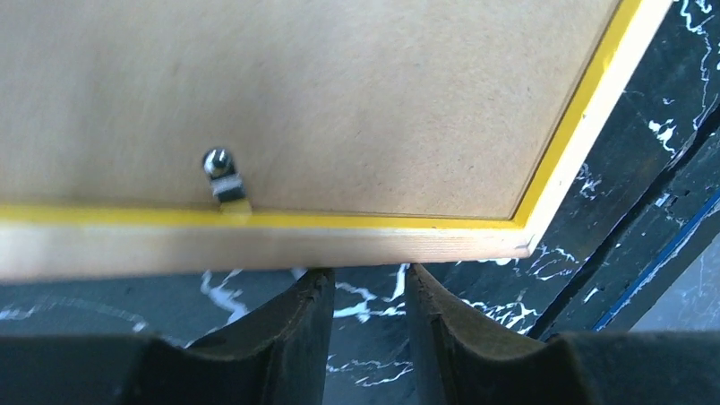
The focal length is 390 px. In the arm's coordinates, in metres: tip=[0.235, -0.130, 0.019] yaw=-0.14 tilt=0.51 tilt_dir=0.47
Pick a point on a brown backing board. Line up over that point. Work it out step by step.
Brown backing board: pixel (381, 105)
Where the gripper would land: (366, 264)
Error right in the image ~ 0.005 m
Error up in the image ~ 0.061 m
Image right, in the arm's axes = (cos(yaw), sin(yaw)) = (cos(-0.14), sin(-0.14)) = (0.990, -0.140)
Image up, in the arm's axes = (-sin(yaw), cos(yaw)) = (0.140, 0.990)
Move = error right * image right + error up * image up = 0.005 * (0.990, -0.140) + 0.061 * (0.140, 0.990) = (0.013, 0.060) m
Goal = tip + move = (0.235, -0.130) + (0.013, 0.060) = (0.248, -0.070) m
Length of the move = sqrt(0.013**2 + 0.060**2) = 0.061 m
Lined up already (within 0.02 m)? 0.061 >= 0.02, so no
